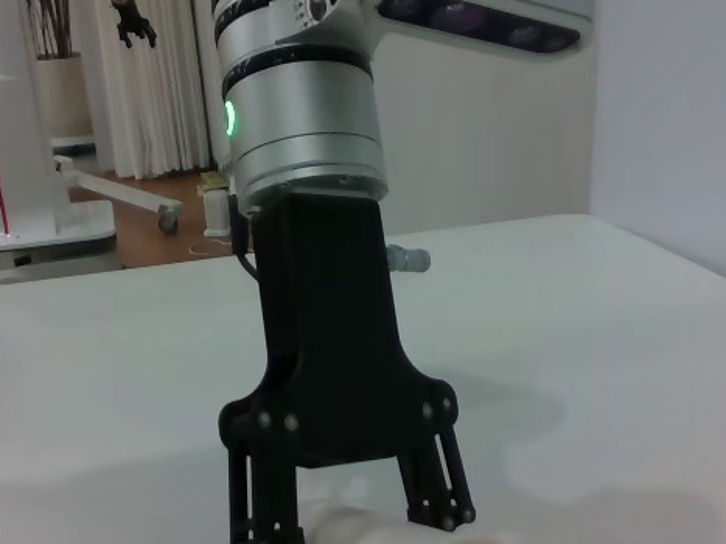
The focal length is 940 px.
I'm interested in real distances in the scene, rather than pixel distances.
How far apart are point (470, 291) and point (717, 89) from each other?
0.217m

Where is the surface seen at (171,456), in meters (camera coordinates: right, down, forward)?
(-0.100, 0.097, 0.487)

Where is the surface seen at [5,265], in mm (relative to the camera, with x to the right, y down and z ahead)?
(-872, -17, 2275)

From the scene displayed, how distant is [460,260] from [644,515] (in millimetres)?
356

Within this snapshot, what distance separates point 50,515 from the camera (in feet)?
1.437

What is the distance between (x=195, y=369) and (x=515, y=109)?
0.778 meters

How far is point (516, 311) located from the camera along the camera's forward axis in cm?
65.9

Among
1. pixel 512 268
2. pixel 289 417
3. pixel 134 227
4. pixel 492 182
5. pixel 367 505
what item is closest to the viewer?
pixel 289 417

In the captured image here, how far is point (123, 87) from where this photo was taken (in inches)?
130.00

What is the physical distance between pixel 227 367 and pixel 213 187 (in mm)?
2666

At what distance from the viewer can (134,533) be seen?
422 mm

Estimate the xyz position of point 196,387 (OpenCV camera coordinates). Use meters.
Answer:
(-0.100, 0.070, 0.561)

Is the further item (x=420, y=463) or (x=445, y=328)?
(x=445, y=328)

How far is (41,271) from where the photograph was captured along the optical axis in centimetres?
228.0

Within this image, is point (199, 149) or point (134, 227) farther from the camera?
point (199, 149)

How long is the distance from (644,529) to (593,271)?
32.8 cm

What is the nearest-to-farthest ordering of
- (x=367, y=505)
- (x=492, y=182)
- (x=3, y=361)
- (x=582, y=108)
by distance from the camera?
(x=367, y=505)
(x=3, y=361)
(x=582, y=108)
(x=492, y=182)

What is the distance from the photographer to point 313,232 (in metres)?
0.301

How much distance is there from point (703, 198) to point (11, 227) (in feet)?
6.346

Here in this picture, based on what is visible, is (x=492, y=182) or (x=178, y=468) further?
(x=492, y=182)

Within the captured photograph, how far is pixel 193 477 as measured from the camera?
467 mm

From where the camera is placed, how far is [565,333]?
2.032ft

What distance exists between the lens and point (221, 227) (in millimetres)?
2778
